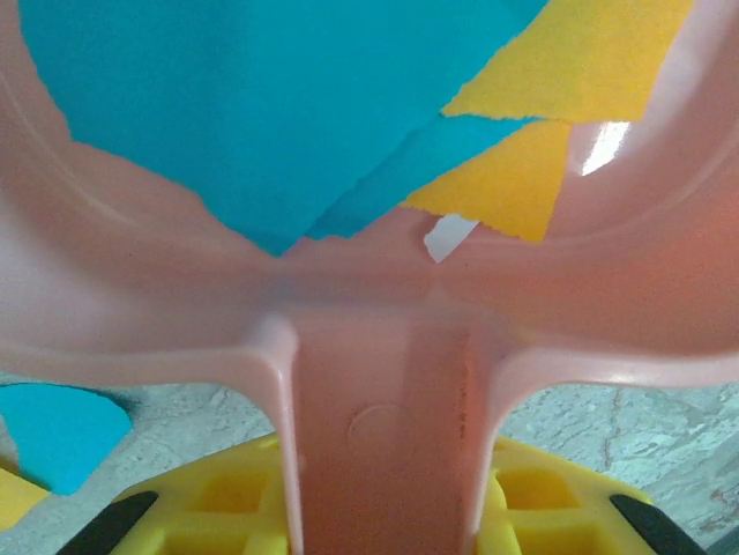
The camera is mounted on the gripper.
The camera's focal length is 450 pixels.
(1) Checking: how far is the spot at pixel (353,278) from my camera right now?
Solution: 76 millimeters.
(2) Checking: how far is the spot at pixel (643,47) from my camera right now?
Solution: 70 millimeters.
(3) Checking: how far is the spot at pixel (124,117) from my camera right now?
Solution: 74 millimeters.
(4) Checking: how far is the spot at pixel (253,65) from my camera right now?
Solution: 70 millimeters.
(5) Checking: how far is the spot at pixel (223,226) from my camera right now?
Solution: 80 millimeters.
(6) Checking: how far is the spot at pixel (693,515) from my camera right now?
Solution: 163 millimeters.
